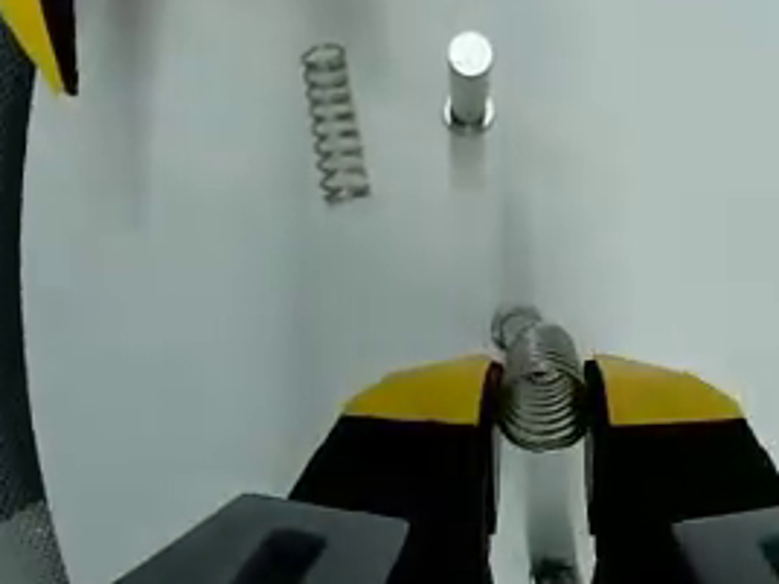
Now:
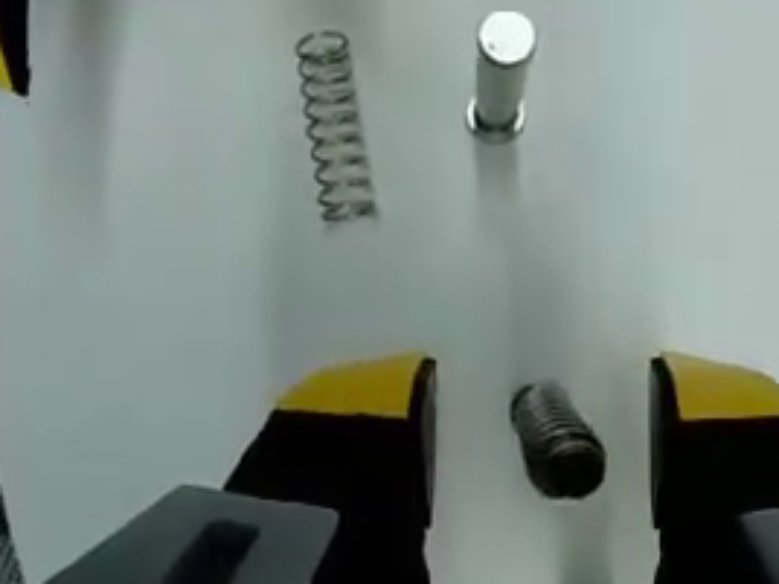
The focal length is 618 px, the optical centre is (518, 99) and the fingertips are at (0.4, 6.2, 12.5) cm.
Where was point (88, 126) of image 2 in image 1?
[125, 128]
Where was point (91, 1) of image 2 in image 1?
[126, 14]
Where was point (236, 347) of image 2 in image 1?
[253, 315]
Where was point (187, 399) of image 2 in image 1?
[211, 365]
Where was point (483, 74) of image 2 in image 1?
[454, 82]
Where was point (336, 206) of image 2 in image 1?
[336, 190]
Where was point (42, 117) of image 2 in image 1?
[82, 119]
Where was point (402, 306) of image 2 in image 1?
[392, 278]
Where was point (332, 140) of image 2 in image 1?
[333, 135]
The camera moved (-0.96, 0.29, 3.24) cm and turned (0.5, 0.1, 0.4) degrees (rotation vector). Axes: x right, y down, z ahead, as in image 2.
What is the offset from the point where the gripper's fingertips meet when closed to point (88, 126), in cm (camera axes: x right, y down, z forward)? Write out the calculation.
Match in image 1: (125, 128)
Lens distortion: too large to triangulate
Estimated depth ≈ 16.6 cm
Right of the camera ≈ -14.0 cm
Down from the camera ≈ 0.9 cm
Offset = (right, down, depth) - fingertips = (-14.0, 0.9, 16.6) - (0.4, 6.2, 12.5) = (-14.4, -5.3, 4.1) cm
Between the fingers? no
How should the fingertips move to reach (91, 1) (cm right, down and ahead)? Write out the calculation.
Match in image 1: (126, 14)
Lens distortion: too large to triangulate
Estimated depth ≈ 17.9 cm
Right of the camera ≈ -15.1 cm
Down from the camera ≈ -3.5 cm
Offset = (right, down, depth) - fingertips = (-15.1, -3.5, 17.9) - (0.4, 6.2, 12.5) = (-15.5, -9.7, 5.4) cm
Between the fingers? no
